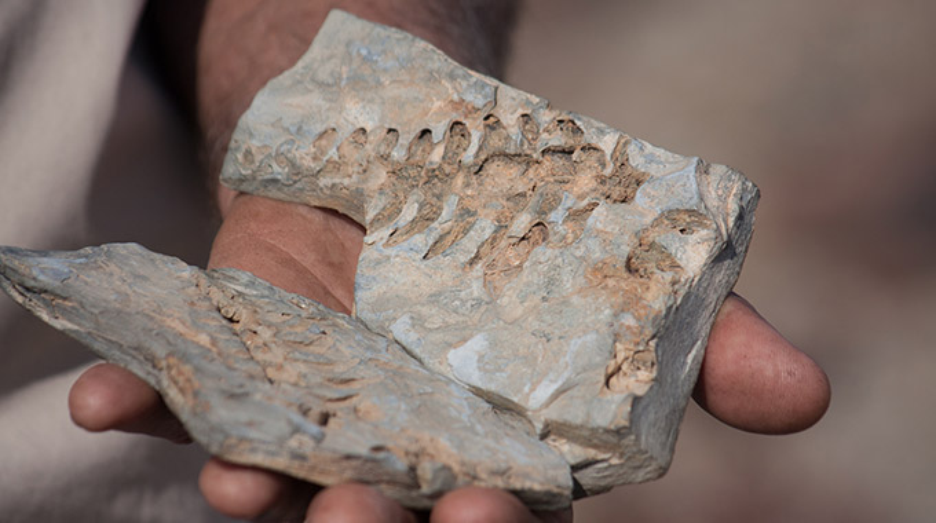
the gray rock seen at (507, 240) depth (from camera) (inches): 10.6
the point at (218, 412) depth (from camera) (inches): 8.7
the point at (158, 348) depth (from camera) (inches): 9.2
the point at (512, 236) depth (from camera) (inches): 10.5
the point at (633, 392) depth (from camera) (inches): 9.4
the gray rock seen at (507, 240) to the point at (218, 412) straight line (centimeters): 7.6
